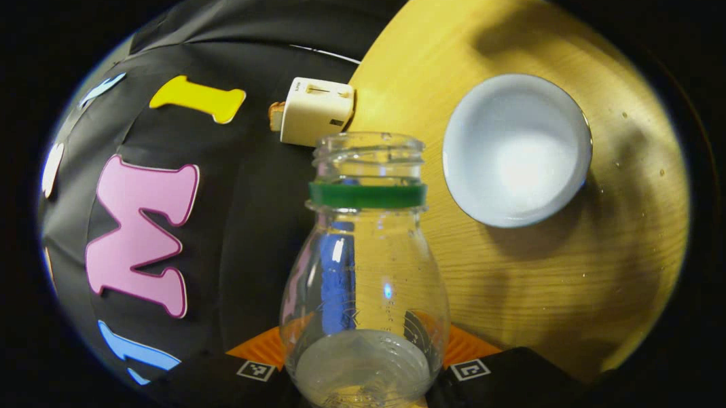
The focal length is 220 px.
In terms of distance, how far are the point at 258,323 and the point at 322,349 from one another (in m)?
0.424

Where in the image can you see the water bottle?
(364, 267)

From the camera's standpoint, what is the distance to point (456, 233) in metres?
0.184

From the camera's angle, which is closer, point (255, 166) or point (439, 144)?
point (439, 144)

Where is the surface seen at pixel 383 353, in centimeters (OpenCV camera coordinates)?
(0.7, 6.1, 6.1)

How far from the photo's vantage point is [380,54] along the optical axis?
0.397m

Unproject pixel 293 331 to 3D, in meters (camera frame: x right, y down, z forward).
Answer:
(-0.028, 0.057, 0.069)

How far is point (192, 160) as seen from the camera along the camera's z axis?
0.397 m

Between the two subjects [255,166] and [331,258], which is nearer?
[331,258]

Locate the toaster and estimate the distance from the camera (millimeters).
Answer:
(314, 110), 442 millimeters

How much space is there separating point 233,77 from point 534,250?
0.745 m

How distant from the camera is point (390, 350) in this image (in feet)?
0.202

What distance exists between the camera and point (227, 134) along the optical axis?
477 mm

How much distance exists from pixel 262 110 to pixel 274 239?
399 mm

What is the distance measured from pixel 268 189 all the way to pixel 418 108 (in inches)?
15.51

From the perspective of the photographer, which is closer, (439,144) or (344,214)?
(344,214)

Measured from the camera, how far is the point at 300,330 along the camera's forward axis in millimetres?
67

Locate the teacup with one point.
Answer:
[517, 148]

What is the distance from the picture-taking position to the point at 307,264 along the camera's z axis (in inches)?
3.01

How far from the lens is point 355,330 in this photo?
6.5 centimetres
